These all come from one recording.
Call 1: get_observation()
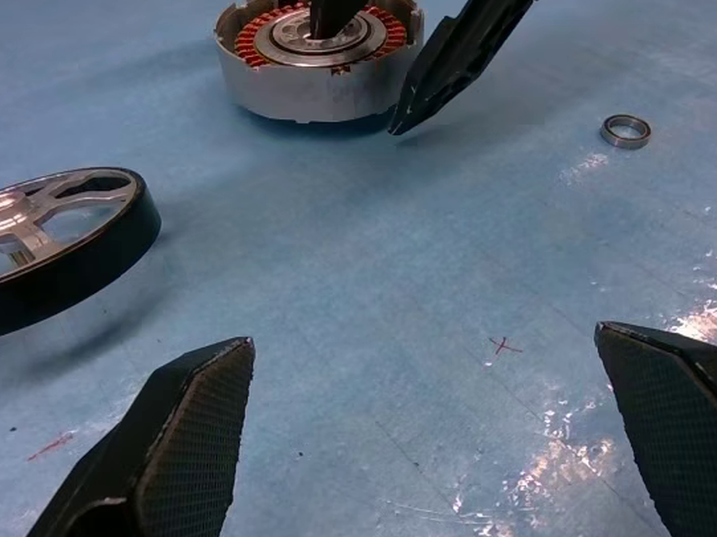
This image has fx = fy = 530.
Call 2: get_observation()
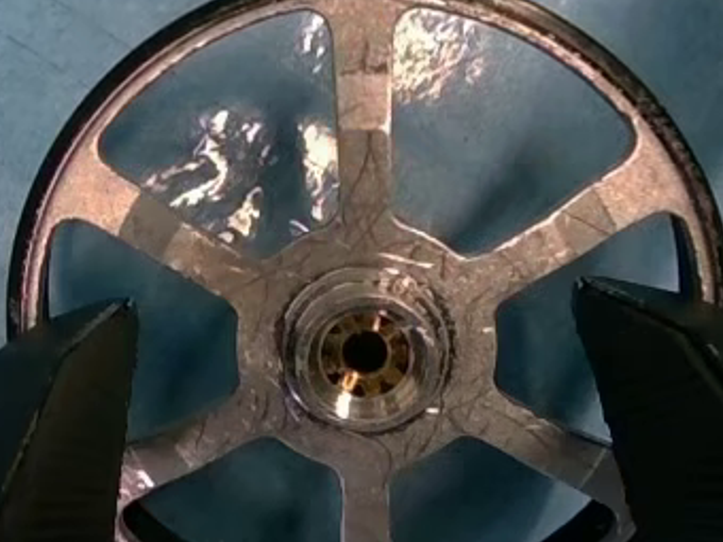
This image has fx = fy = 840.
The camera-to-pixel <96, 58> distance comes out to 12 cm.
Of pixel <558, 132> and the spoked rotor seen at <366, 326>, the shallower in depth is the spoked rotor seen at <366, 326>.
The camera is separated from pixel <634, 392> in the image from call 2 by 9 cm.
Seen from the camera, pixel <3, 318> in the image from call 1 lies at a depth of 15 cm.
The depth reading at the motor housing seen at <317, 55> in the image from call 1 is 23 cm.
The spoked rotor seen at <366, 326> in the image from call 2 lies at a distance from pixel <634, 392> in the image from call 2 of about 3 cm.
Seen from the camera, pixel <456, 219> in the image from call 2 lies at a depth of 13 cm.
